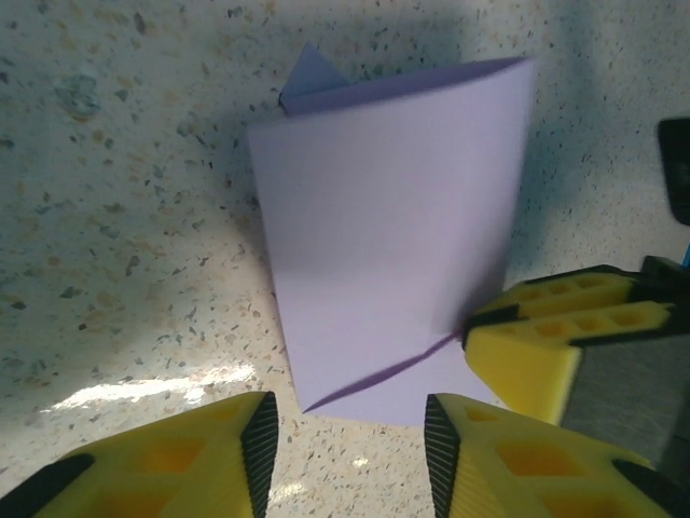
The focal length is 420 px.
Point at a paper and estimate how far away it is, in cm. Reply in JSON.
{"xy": [389, 177], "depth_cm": 13.4}
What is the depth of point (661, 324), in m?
0.127
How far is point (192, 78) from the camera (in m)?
0.096
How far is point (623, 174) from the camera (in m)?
0.299
